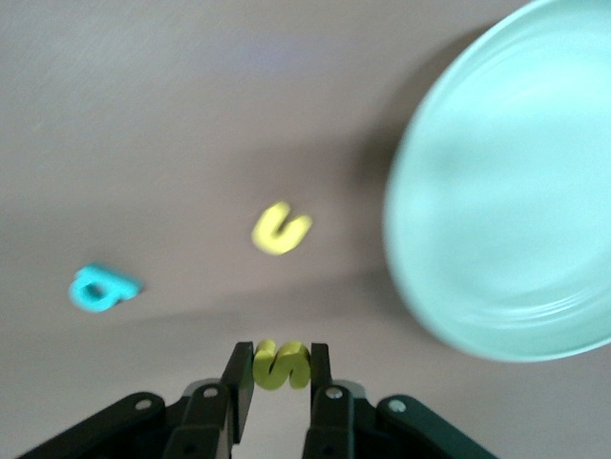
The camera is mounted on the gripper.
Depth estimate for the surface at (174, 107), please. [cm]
18.4 cm
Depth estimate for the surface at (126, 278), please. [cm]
21.0 cm
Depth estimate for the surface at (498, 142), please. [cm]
19.8 cm
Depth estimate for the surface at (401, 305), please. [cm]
23.0 cm
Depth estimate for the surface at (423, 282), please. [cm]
20.8 cm
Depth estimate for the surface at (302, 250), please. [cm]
21.3 cm
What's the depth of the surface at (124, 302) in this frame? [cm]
21.6 cm
